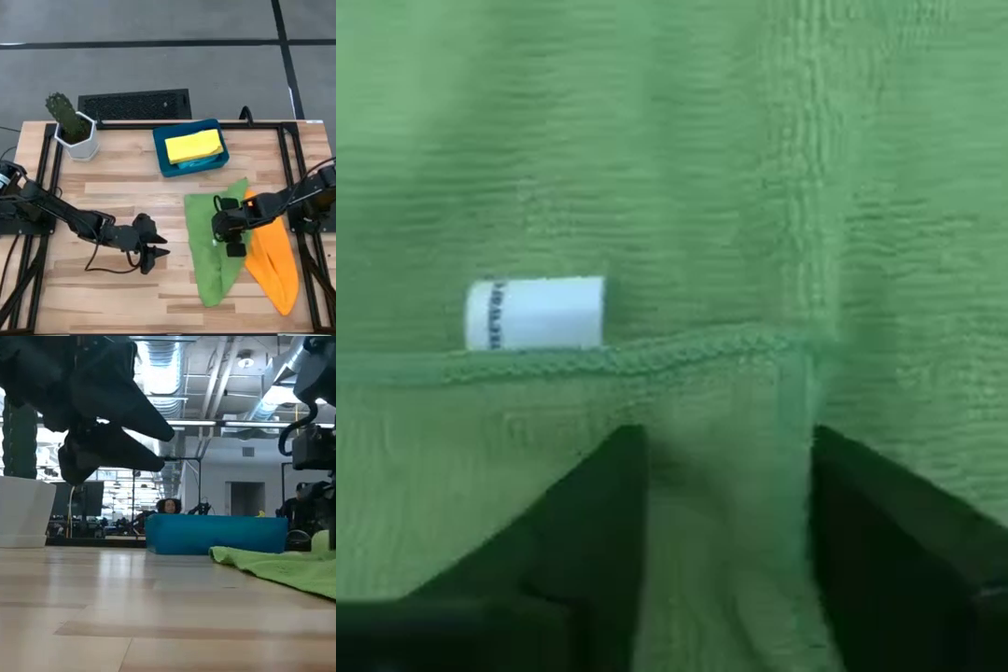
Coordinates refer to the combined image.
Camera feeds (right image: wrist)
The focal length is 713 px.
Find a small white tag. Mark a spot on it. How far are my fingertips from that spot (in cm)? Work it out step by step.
Where the fingertips would meet: at (722, 448), depth: about 10.9 cm
Small white tag: at (535, 313), depth: about 10.7 cm
Ahead = object depth - fingertip depth = 10.7 - 10.9 = -0.2 cm
Right of the fingertips: about -2.8 cm
Down from the fingertips: about -2.1 cm
Straight-line distance = sqrt(ahead^2 + right^2 + down^2) = sqrt((-0.2)^2 + (-2.8)^2 + (-2.1)^2) = 3.5 cm
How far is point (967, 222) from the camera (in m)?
0.110
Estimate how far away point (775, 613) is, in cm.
10.0
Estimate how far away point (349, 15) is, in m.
0.118
